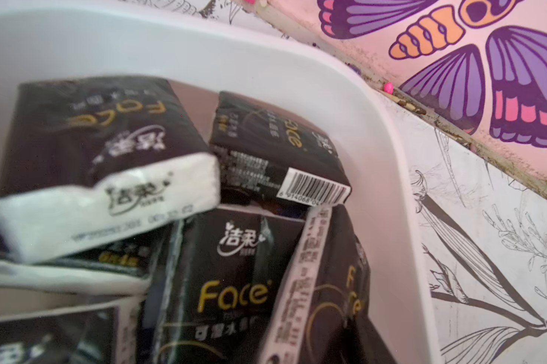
(1) What's the grasp width for the barcode @ column 306, row 188?
Solution: 0.013 metres
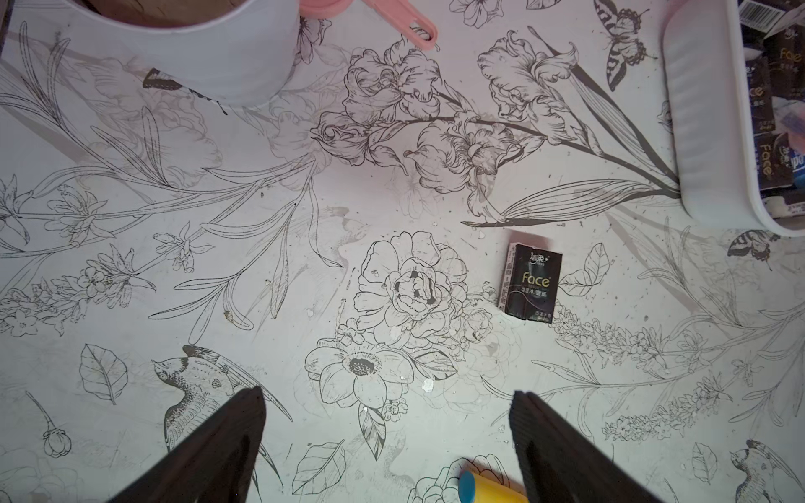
(2) What's the grasp width for the black packet @ column 526, row 301?
Solution: 0.048 metres
